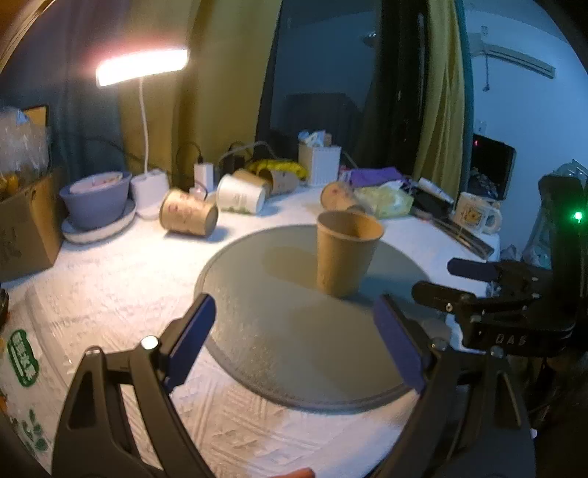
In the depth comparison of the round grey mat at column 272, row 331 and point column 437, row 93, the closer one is the round grey mat at column 272, row 331.
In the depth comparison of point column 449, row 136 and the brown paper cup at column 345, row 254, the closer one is the brown paper cup at column 345, row 254.
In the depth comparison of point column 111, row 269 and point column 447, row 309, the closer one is point column 447, row 309.
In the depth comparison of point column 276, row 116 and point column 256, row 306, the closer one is point column 256, row 306.
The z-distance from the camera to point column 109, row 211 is 11.9 in.
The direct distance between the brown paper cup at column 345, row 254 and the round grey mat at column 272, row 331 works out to 4.0 in.
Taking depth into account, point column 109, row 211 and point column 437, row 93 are 53.7 in apart.
